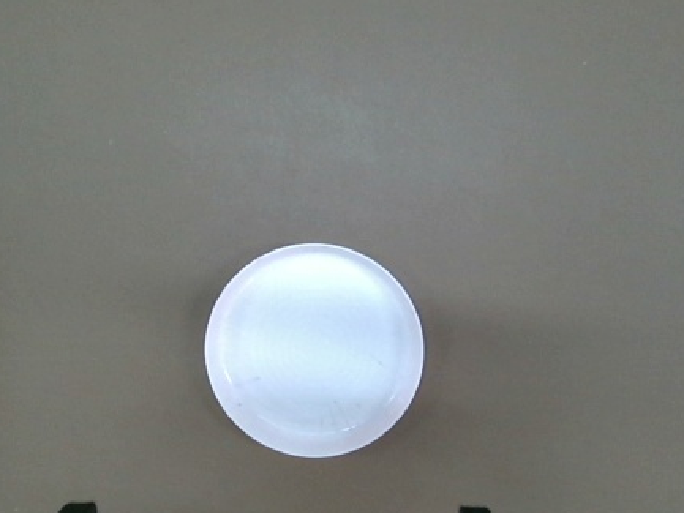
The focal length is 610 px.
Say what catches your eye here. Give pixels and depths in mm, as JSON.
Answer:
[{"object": "round white plate", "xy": [315, 348], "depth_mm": 523}]

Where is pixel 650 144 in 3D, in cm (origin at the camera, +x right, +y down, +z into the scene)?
(25.4, -9.2, 51.7)

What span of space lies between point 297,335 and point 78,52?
0.301 m

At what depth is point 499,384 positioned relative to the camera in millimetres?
533

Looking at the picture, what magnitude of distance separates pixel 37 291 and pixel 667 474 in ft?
1.915

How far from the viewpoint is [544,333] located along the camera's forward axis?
529 mm

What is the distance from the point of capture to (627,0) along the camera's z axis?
50.9 centimetres

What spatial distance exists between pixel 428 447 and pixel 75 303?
1.113 feet

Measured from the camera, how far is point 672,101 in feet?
1.687

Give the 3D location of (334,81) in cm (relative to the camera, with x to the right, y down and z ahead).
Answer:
(-0.7, -14.4, 51.5)

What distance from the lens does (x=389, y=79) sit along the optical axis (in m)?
0.515

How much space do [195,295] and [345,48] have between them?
0.244 m

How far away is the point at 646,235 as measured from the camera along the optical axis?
52.2cm

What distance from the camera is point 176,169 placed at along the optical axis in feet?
1.713

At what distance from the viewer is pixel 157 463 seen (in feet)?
1.776
